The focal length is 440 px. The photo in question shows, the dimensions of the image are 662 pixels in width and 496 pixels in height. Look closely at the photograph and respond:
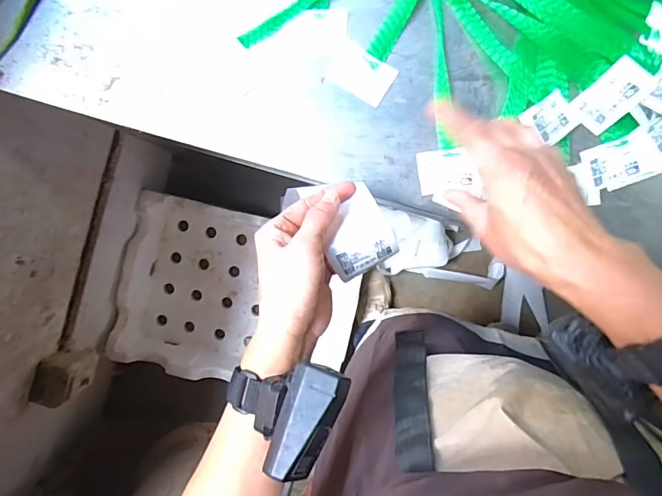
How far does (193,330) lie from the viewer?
4.248 feet

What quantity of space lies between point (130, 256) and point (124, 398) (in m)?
0.54

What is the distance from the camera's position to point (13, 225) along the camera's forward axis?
0.67m

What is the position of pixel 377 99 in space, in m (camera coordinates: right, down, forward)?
(0.043, -0.142, 0.417)

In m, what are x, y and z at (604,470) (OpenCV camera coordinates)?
(0.188, 0.153, 0.324)

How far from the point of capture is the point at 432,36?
1.355 ft

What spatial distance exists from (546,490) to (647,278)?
5.12 inches

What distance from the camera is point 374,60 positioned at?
0.41m

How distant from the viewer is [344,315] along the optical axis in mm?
1108

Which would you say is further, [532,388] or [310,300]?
[532,388]

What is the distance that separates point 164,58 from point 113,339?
927 mm

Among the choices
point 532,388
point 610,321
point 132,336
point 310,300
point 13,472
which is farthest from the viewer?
point 132,336

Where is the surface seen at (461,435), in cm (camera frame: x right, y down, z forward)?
(9.7, 14.1, 34.6)

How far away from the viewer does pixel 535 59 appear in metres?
0.41

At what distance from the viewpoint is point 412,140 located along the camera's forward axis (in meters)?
0.42

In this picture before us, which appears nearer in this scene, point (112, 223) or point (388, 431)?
point (388, 431)

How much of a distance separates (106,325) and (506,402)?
3.325 ft

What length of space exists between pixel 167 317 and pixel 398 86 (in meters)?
1.07

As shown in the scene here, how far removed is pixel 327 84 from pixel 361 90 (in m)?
0.03

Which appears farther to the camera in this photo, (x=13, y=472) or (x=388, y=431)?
(x=13, y=472)

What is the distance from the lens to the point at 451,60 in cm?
41.2

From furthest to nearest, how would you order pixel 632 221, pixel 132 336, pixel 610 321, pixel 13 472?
pixel 132 336
pixel 13 472
pixel 632 221
pixel 610 321

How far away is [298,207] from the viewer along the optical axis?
1.147ft
